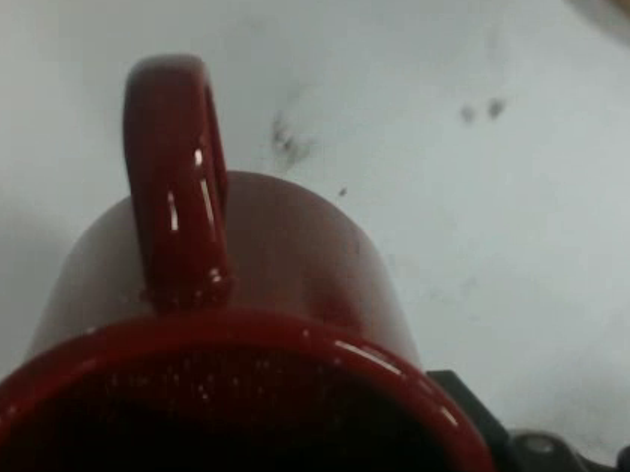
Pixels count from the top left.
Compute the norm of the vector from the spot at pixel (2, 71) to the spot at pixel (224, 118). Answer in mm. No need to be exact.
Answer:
86mm
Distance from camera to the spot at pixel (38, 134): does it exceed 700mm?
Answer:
no
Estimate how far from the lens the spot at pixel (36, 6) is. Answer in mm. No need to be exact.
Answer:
345mm
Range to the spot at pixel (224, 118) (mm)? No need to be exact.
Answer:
355mm
